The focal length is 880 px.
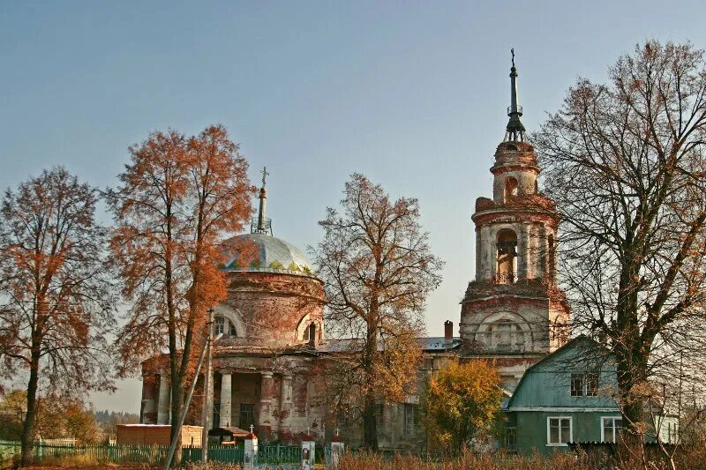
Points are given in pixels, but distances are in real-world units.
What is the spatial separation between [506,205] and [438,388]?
28.7 feet

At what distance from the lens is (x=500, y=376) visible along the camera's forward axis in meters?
33.8

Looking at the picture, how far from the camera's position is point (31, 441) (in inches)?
1043

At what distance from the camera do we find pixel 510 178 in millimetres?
35938

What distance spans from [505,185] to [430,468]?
68.7ft

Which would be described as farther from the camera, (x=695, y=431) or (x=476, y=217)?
(x=476, y=217)

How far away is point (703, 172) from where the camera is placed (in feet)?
56.5

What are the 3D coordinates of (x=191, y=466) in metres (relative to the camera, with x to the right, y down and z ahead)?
(-3.76, 5.38, 20.39)

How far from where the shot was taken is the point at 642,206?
1795cm

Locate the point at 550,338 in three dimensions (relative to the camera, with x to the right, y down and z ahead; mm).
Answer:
(4125, 2159, 18391)

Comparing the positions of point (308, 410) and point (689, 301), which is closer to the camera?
point (689, 301)

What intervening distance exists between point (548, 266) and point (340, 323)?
989cm

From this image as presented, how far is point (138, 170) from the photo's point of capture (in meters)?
25.2

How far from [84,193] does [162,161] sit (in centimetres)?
402

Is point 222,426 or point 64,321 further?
point 222,426

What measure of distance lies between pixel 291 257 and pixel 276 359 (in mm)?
6308

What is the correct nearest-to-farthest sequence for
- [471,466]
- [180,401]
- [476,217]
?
[471,466]
[180,401]
[476,217]

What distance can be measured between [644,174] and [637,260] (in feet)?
7.02

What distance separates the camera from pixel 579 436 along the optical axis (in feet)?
99.8

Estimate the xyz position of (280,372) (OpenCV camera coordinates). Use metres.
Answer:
(-3.10, 5.86, 37.44)

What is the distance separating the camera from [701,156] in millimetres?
17828

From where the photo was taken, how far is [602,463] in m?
16.2

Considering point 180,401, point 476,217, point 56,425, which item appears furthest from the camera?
point 56,425
